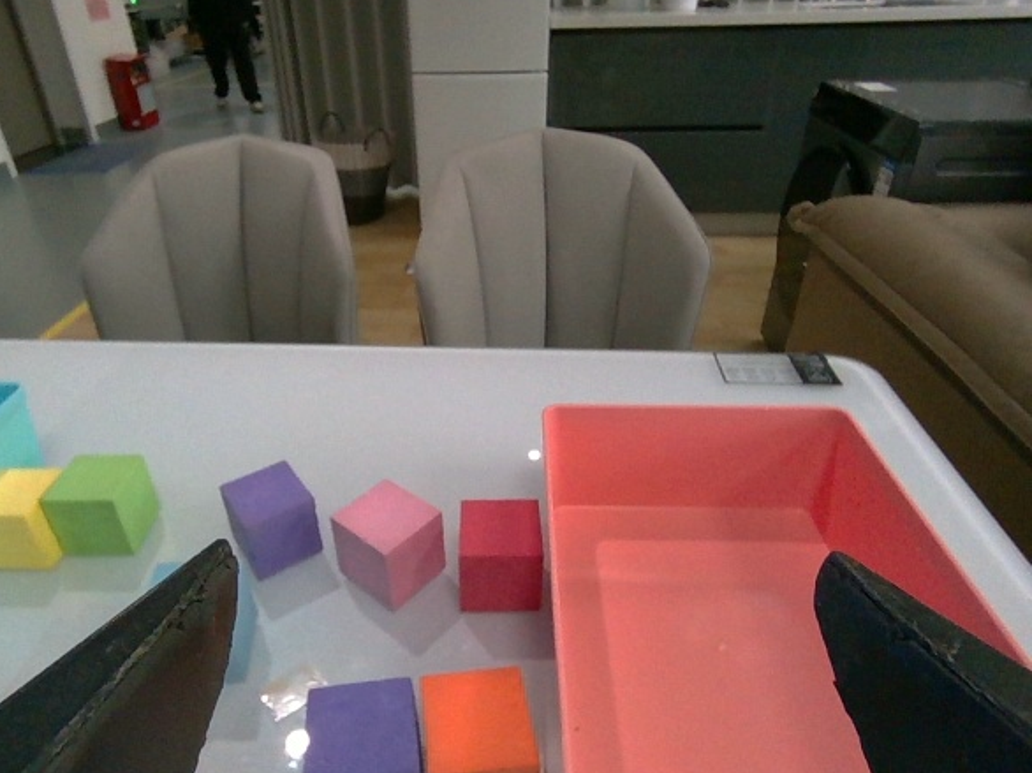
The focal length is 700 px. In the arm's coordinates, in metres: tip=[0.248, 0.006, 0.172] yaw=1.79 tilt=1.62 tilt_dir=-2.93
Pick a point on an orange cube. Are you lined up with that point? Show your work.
Orange cube: at (481, 749)
Going straight down, the gripper lands: below the image
Gap right in the image ≈ -0.009 m
Gap up in the image ≈ 0.172 m
Image right, in the arm's axes = (cos(yaw), sin(yaw)) = (cos(1.79), sin(1.79)) = (-0.217, 0.976)
Image up, in the arm's axes = (-sin(yaw), cos(yaw)) = (-0.976, -0.217)
Move = gap right * image right + gap up * image up = -0.009 * (-0.217, 0.976) + 0.172 * (-0.976, -0.217) = (-0.166, -0.046) m
Goal = tip + move = (0.248, 0.006) + (-0.166, -0.046) = (0.082, -0.040) m
Distance to move = sqrt((-0.166)^2 + (-0.046)^2) = 0.172 m
Lined up (within 0.02 m)? 0.172 >= 0.02, so no
